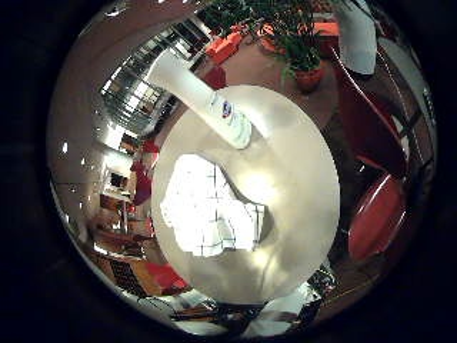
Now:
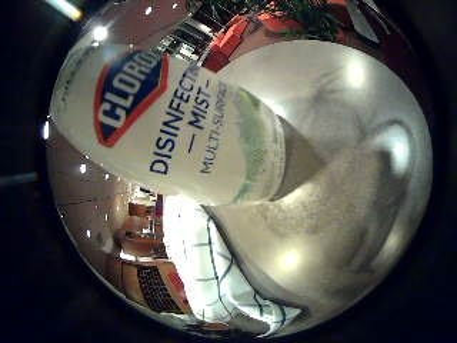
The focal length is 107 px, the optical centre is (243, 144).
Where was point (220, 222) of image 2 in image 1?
[221, 166]
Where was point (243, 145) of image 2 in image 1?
[241, 125]
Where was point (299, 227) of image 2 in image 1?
[254, 156]
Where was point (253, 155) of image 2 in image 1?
[242, 128]
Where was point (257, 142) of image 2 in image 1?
[244, 126]
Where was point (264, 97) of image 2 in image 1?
[247, 114]
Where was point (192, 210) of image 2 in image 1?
[204, 163]
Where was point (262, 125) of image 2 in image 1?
[245, 122]
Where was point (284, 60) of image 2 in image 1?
[258, 98]
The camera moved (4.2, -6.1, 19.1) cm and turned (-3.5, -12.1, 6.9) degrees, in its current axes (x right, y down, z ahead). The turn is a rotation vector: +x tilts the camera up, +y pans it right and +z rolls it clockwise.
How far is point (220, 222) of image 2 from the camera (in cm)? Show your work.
Same point in image 1: (221, 166)
Lens distortion: too large to triangulate
Estimated depth ≈ 13.1 cm
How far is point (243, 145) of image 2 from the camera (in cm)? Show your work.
Same point in image 1: (241, 125)
Lens distortion: small
Without the rotation = (241, 125) rotated by (3.5, 12.1, -6.9) degrees = (261, 117)
Disparity in y = 117 - 145 = -28 px
Pixels from centre = 117 - 144 = -27 px
Depth = (focal length × move down - pixels from centre × move ahead) / disparity = (107 × (-6.1) - (-27) × 19.1) / (-28) = (-652.7 - (-515.7)) / (-28) = -137 / (-28) = 4.9 cm
